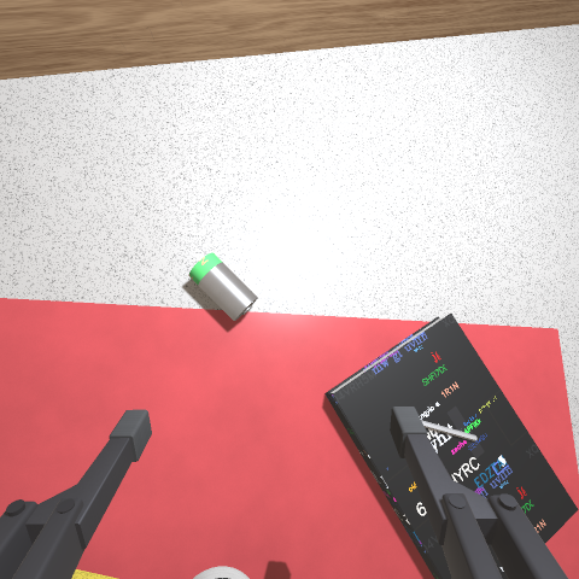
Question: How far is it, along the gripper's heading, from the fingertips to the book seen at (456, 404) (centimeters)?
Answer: 12 cm

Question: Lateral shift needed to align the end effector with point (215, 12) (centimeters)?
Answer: left by 7 cm

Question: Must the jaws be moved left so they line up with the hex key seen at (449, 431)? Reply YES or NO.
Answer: NO

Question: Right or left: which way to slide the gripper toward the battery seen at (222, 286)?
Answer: left

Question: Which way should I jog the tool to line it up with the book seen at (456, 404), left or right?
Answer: right

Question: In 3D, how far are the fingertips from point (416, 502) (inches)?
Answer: 7 in

